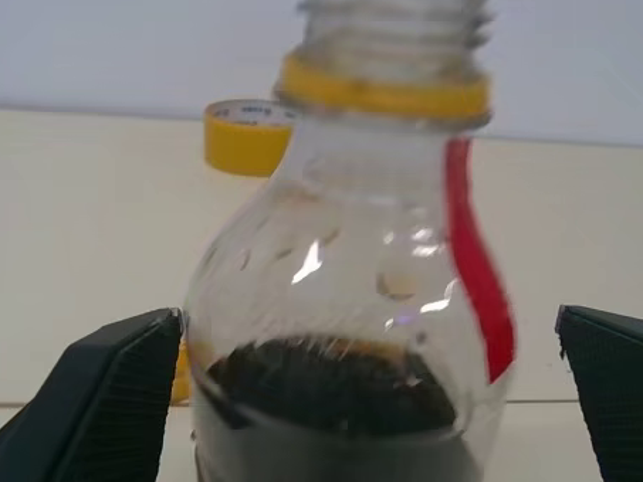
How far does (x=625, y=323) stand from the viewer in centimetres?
8.5

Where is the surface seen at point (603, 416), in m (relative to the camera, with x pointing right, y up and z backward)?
(0.044, -0.027, -0.085)

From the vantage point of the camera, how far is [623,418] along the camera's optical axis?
0.080 meters

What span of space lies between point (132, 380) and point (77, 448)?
0.017 m

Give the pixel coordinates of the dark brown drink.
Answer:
(327, 391)

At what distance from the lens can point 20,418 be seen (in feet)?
0.211

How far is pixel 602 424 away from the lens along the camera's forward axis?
85 mm

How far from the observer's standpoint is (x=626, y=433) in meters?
0.079

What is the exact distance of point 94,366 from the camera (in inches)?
2.84

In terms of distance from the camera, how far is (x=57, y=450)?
6.0 cm

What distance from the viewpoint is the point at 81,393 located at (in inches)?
2.66

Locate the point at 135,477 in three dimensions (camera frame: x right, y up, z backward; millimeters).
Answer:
(-25, -32, -75)
